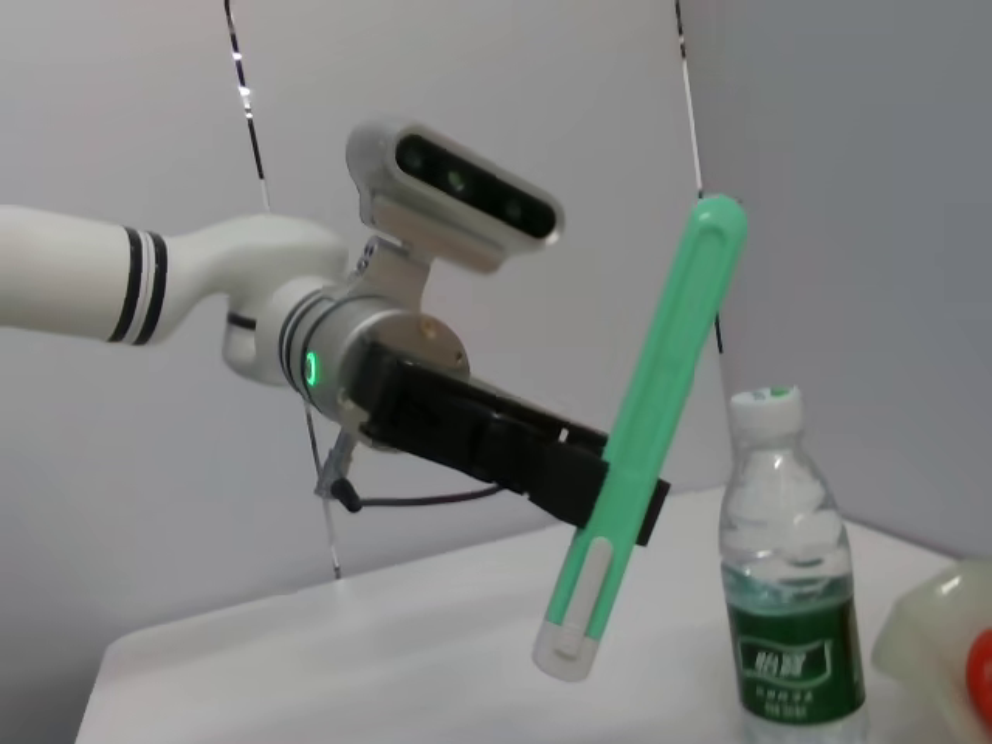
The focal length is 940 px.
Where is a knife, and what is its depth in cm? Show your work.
Location: (644, 467)
Opposite edges: (614, 427), (668, 447)
Size in the image = sqrt((668 - 614)^2 + (447 - 427)^2) = 58 px
Actual size: about 2.1 cm
Distance from the camera = focal length * actual size / size in the image = 940 * 2.1 / 58 = 34.0 cm
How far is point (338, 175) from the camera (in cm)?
81.3
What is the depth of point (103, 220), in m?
0.770
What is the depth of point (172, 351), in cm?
79.7
